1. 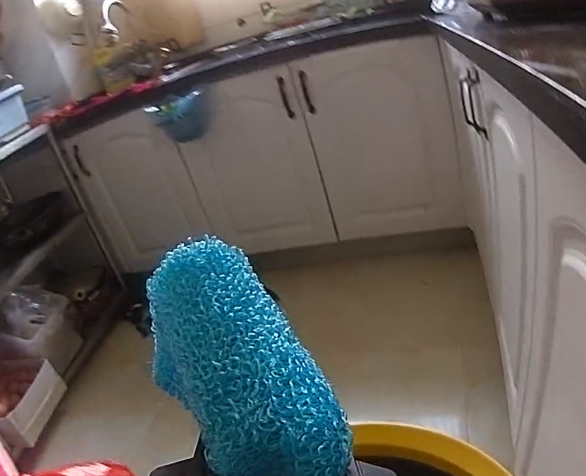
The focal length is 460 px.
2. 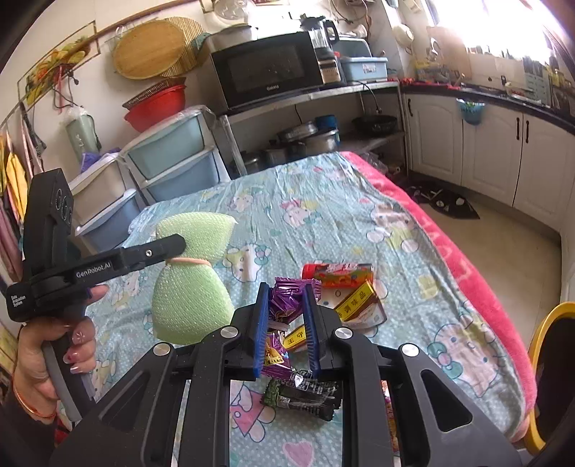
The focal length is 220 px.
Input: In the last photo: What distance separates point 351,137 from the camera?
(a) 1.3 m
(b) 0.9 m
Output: (a)
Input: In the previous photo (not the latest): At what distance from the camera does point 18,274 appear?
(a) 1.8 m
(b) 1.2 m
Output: (b)
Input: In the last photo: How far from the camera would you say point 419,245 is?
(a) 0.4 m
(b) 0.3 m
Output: (b)
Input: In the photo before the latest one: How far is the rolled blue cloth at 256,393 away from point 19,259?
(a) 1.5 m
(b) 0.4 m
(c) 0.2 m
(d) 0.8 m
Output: (a)
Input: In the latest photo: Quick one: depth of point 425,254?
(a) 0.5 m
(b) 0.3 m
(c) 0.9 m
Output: (b)
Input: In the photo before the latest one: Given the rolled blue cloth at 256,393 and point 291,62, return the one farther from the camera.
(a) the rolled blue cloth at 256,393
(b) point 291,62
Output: (b)
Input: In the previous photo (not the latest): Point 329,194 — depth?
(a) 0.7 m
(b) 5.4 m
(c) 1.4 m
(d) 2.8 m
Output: (c)
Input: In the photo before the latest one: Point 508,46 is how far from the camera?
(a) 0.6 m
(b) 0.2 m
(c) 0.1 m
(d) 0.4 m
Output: (d)
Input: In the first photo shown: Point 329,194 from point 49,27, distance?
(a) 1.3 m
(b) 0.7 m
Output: (a)
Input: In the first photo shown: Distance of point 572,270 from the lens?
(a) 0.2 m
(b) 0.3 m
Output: (b)
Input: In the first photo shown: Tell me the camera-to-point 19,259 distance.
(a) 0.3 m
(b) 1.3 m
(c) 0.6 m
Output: (b)
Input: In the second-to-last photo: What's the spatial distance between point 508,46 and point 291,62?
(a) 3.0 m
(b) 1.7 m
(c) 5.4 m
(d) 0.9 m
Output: (d)
